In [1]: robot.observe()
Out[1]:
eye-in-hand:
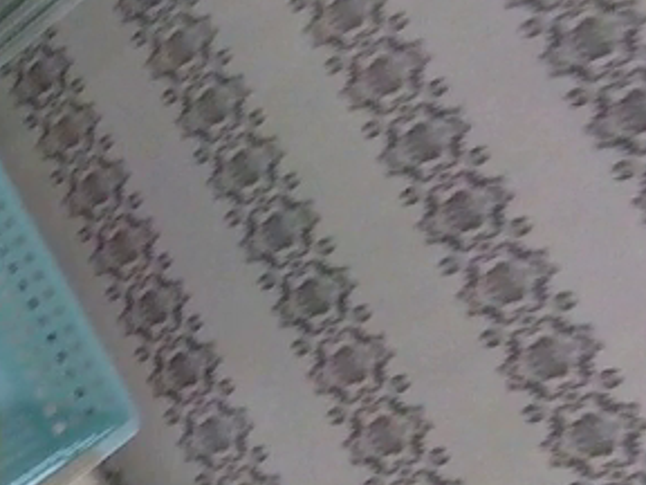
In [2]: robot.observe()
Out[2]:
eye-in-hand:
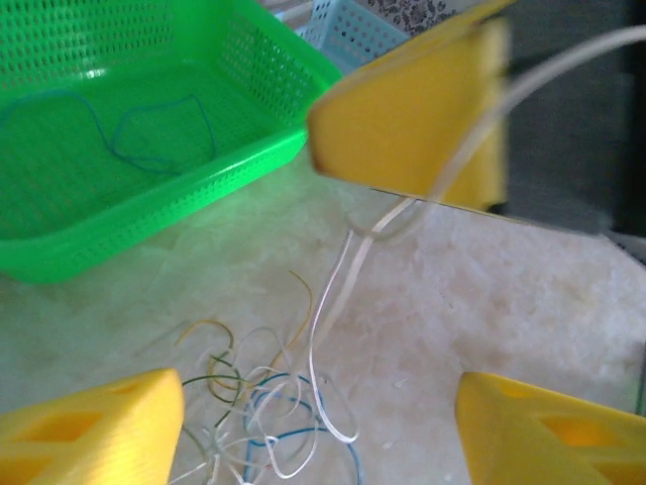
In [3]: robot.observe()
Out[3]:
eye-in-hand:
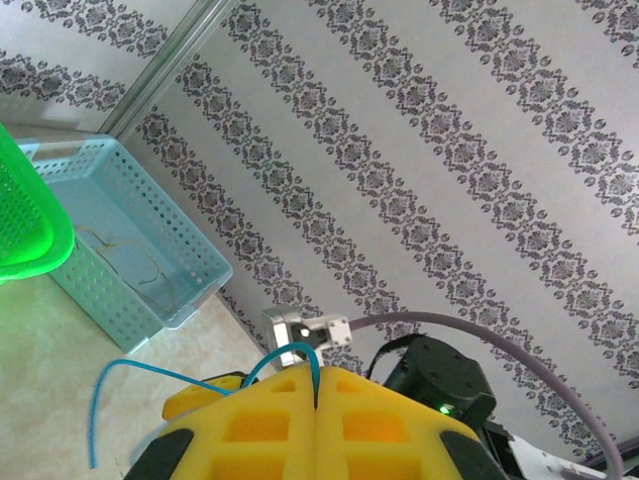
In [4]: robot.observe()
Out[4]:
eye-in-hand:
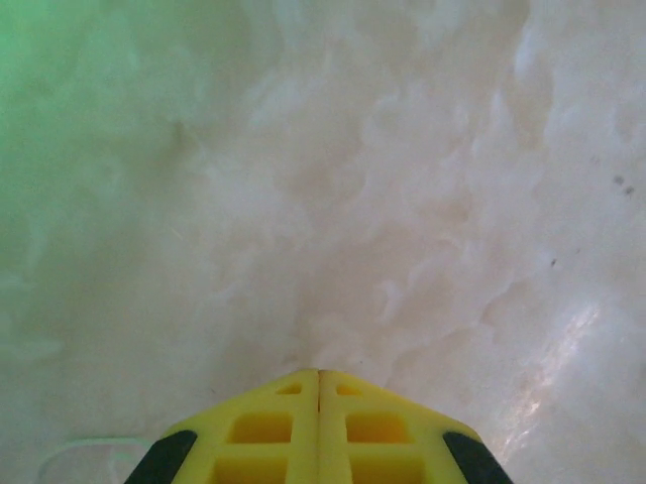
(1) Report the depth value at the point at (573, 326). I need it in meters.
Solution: 0.12 m
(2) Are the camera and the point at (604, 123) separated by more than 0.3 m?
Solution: no
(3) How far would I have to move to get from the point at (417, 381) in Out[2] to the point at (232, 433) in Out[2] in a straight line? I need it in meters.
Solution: 0.17 m
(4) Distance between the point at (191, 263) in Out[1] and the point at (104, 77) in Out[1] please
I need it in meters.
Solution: 0.19 m
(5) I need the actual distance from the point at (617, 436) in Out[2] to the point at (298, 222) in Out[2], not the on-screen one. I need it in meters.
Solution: 0.36 m
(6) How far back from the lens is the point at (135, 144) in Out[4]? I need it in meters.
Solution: 0.13 m
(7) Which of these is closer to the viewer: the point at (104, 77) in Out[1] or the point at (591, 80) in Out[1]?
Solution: the point at (591, 80) in Out[1]
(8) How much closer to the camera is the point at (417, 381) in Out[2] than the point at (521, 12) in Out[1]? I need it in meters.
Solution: 0.30 m
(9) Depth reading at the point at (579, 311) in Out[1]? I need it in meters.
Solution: 0.64 m
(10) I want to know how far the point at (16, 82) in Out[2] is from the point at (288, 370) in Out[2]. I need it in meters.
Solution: 0.37 m
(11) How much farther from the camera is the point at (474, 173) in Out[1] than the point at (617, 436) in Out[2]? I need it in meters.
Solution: 0.60 m
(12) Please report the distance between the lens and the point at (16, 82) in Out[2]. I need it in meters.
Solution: 0.37 m
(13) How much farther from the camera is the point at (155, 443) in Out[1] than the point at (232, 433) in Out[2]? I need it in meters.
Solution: 0.47 m
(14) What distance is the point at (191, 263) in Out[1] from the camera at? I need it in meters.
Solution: 0.74 m
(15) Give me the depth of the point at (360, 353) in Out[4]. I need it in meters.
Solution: 0.13 m
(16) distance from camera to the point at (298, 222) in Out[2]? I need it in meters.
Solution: 0.41 m
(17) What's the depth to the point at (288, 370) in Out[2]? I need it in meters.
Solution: 0.32 m
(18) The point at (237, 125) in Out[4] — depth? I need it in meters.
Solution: 0.13 m
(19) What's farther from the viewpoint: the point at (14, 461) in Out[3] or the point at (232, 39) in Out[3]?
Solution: the point at (232, 39) in Out[3]
